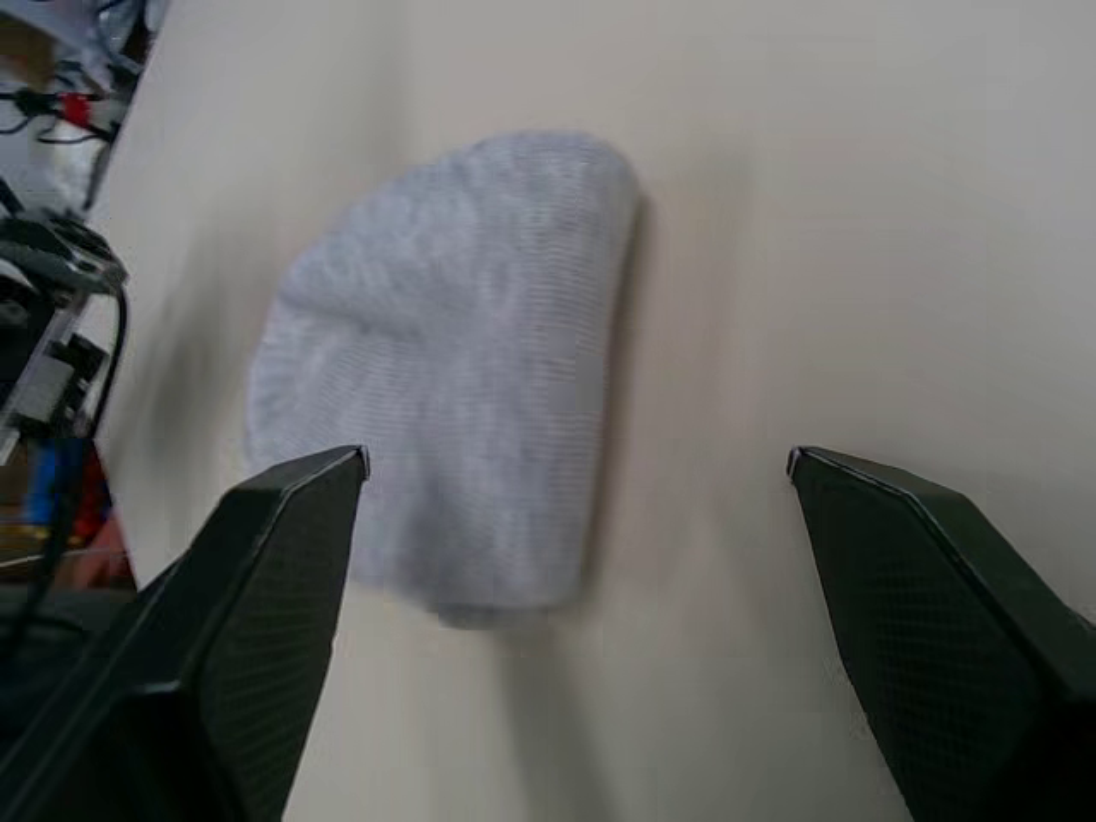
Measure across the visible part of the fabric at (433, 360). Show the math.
True size: about 9.0 cm
Endpoints: (398, 593), (465, 149)
Size in pixels = sqrt((465 - 398)^2 + (593 - 149)^2) = 449 px
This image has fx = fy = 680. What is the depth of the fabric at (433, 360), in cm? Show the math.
Depth = focal length * true size / size in pixels = 680 * 9.0 / 449 = 13.6 cm
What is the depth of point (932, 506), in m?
0.07
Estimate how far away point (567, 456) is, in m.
0.12
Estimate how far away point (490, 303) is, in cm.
12.5
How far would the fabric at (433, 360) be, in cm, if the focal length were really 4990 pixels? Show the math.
Depth = focal length * true size / size in pixels = 4990 * 9.0 / 449 = 100.0 cm
